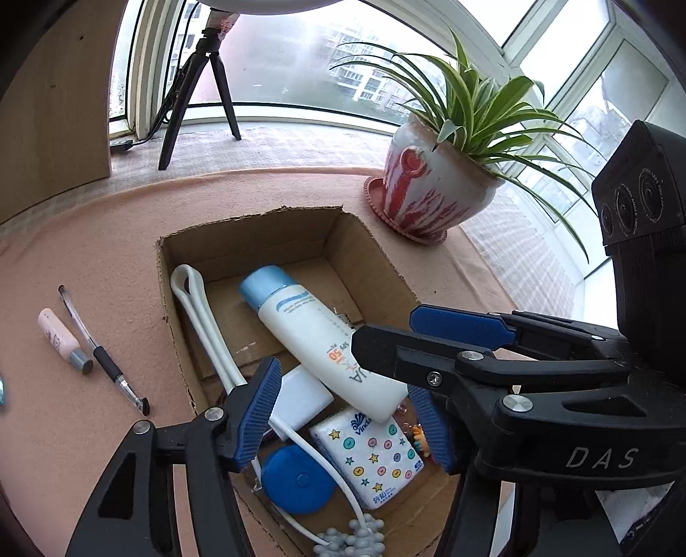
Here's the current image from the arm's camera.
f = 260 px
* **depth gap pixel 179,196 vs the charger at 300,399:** 82 millimetres
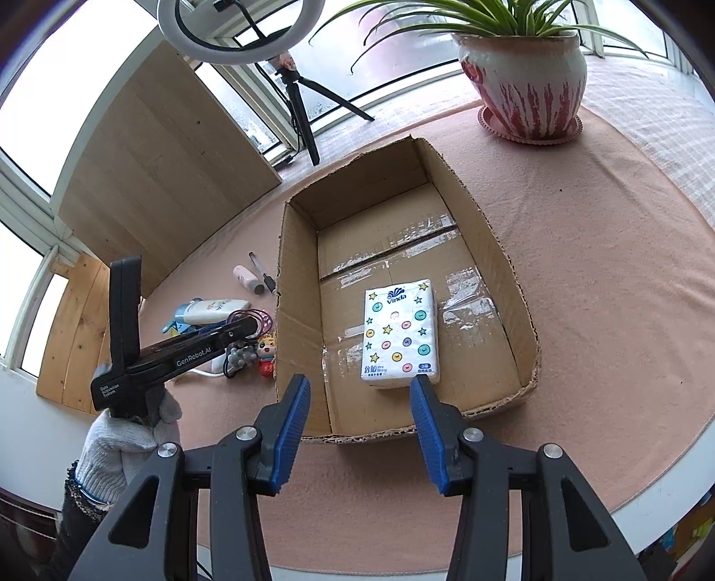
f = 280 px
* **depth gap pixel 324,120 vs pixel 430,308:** 311 millimetres
